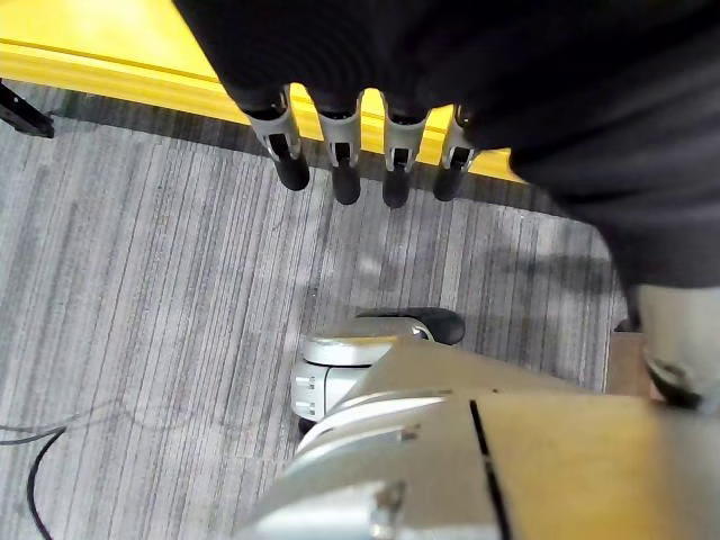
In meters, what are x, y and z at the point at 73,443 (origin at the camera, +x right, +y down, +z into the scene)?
(-0.510, 0.268, 0.602)

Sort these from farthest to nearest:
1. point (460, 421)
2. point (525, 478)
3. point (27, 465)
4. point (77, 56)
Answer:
point (27, 465)
point (77, 56)
point (460, 421)
point (525, 478)

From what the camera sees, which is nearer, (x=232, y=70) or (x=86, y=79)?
(x=232, y=70)

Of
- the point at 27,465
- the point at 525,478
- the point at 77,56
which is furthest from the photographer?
the point at 27,465

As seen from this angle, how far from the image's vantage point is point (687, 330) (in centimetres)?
7.7

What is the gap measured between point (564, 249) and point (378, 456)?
0.66 m

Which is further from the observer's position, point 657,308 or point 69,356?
point 69,356

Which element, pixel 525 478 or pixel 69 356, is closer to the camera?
pixel 525 478

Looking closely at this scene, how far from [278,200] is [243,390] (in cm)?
34.0

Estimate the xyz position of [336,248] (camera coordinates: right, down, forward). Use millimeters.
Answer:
(-54, -74, 617)

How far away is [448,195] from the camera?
0.17 metres

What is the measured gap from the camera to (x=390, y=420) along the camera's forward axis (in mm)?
94

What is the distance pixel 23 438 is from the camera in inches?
23.60

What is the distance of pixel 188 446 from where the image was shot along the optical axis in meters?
0.61

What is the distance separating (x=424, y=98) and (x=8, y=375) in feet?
2.81

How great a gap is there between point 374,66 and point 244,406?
0.64 metres

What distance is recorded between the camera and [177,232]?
614 millimetres

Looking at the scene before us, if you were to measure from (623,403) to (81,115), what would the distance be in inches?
34.05

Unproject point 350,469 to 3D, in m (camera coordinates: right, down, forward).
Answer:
(-0.003, 0.036, 0.070)

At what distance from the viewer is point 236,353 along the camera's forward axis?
606 millimetres

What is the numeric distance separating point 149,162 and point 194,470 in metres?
0.55

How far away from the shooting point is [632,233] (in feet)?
0.24

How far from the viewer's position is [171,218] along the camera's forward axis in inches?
24.22
